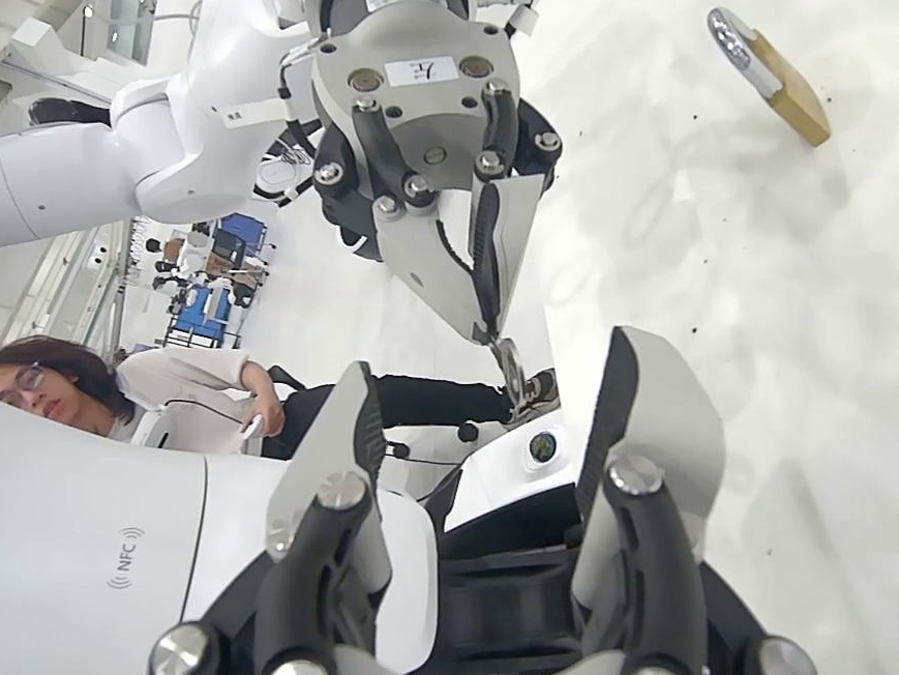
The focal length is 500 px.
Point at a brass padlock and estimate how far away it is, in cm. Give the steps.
Location: (783, 85)
Opposite edges: (712, 9), (828, 138)
Span in the image = √((828 − 712)² + (138 − 9)²) = 173 px
True span ≈ 6.8 cm
Depth = focal length × true span / span in the image = 500 × 6.8 / 173 = 19.7 cm
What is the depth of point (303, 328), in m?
3.27
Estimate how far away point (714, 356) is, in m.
0.22
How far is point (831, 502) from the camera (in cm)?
16.4
